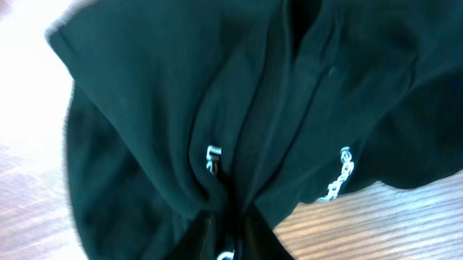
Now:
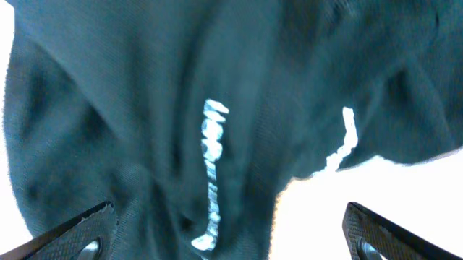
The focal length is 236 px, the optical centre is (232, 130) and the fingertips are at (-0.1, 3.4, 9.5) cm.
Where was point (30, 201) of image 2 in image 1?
[86, 227]
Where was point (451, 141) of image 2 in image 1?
[446, 168]
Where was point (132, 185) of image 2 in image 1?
[161, 212]
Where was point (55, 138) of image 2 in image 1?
[105, 177]
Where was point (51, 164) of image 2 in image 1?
[101, 197]
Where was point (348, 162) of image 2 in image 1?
[348, 187]
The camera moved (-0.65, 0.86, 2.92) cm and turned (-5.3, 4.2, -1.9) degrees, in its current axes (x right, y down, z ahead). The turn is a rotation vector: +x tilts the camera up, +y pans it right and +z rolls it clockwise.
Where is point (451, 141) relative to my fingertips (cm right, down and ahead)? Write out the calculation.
In image 1: (446, 168)
Lens distortion: small
Without the rotation = (446, 168) rotated by (5.3, -4.2, 1.9) degrees = (413, 151)
Disparity in x = 413 − 451 = -38 px
Pixels from centre = 413 − 232 = 181 px
Depth = (focal length × move right − pixels from centre × move ahead) / disparity = (236 × (-0.65) − 181 × 2.92) / (-38) = (-153.4 − 528.52) / (-38) = -681.92 / (-38) = 17.9 cm
Right of the camera ≈ 16.9 cm
Down from the camera ≈ 0.9 cm
Offset = (right, down, depth) − fingertips = (16.9, 0.9, 17.9) − (-0.1, 3.4, 9.5) = (17.0, -2.5, 8.4) cm
Between the fingers? no
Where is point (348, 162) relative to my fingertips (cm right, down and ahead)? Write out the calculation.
In image 1: (348, 187)
Lens distortion: small
Without the rotation = (348, 187) rotated by (5.3, -4.2, 1.9) degrees = (324, 166)
Disparity in x = 324 − 348 = -24 px
Pixels from centre = 324 − 232 = 92 px
Depth = (focal length × move right − pixels from centre × move ahead) / disparity = (236 × (-0.65) − 92 × 2.92) / (-24) = (-153.4 − 268.64) / (-24) = -422.04 / (-24) = 17.6 cm
Right of the camera = (x − centre x) × depth / focal length = (348 − 232) × 17.6 / 236 = 8.7 cm
Down from the camera = (y − centre y) × depth / focal length = (162 − 130) × 17.6 / 236 = 2.4 cm
Offset = (right, down, depth) − fingertips = (8.7, 2.4, 17.6) − (-0.1, 3.4, 9.5) = (8.8, -1.0, 8.1) cm
Between the fingers? no
